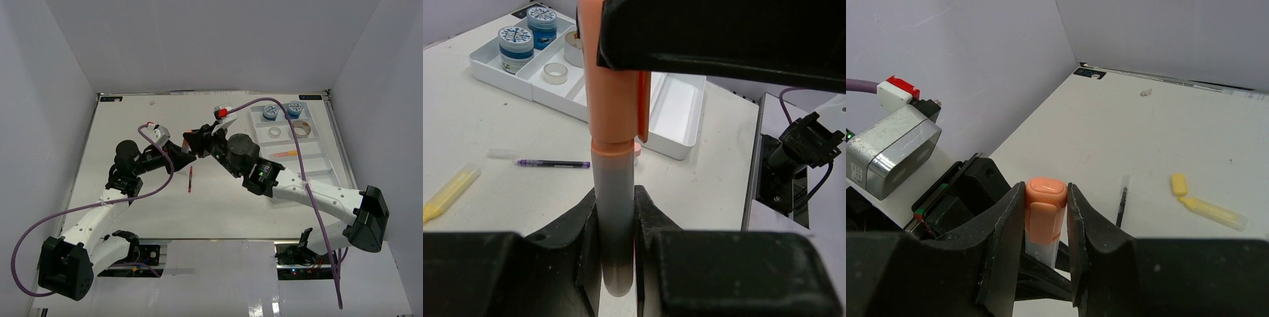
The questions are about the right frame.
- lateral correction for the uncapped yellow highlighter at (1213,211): 26 centimeters to the right.
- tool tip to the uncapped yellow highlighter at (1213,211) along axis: 12 centimeters.
